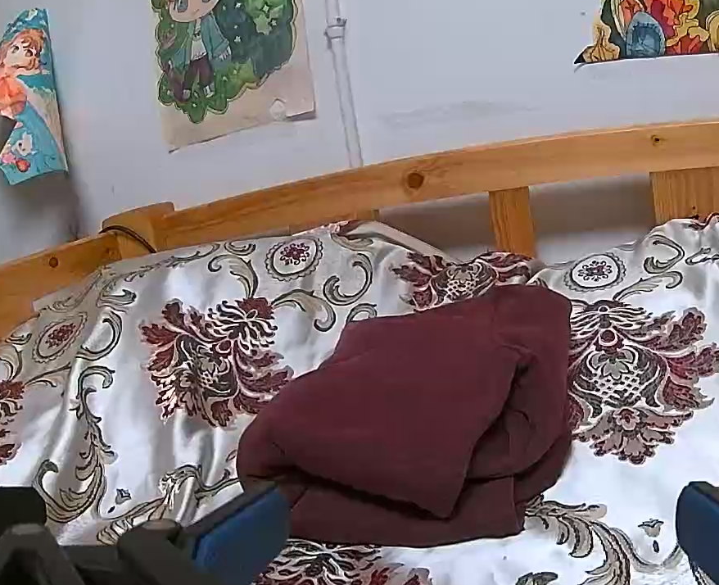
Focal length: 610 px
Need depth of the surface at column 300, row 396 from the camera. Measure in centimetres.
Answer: 38.5 cm
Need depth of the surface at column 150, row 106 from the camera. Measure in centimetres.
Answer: 89.3 cm
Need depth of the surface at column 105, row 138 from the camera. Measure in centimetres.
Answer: 93.8 cm
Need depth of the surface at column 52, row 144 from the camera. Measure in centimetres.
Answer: 86.3 cm
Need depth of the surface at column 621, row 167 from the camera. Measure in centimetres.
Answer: 62.4 cm
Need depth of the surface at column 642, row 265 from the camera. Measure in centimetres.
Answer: 55.4 cm
